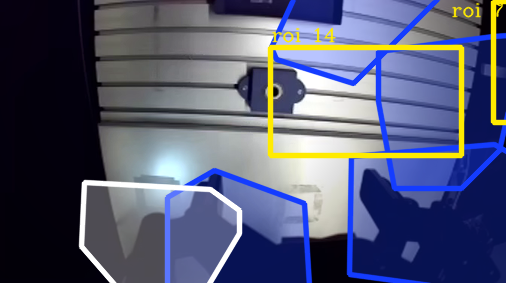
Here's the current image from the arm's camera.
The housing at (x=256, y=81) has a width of 7.7 cm.
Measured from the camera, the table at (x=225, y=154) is 54.6 cm away.
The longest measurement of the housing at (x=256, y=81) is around 12.5 cm.
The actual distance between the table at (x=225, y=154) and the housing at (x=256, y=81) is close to 15.2 cm.
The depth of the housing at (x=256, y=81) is 47.8 cm.
